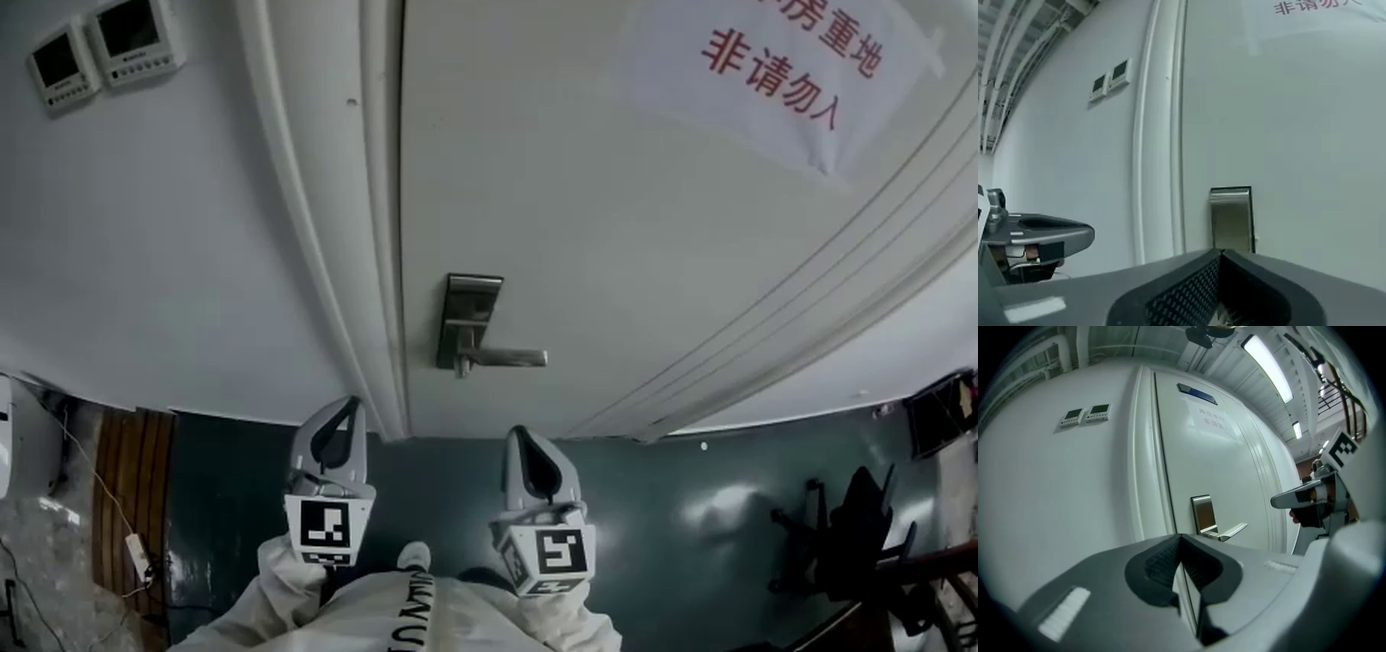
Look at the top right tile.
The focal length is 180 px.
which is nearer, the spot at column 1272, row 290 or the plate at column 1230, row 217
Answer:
the spot at column 1272, row 290
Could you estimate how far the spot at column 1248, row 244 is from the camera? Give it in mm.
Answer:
240 millimetres
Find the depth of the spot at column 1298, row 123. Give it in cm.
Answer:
22.7 centimetres
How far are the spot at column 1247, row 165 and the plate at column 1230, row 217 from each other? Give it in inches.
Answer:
3.4 inches
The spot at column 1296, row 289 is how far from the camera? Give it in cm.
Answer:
5.3 centimetres
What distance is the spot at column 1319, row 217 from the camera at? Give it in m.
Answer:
0.193 metres
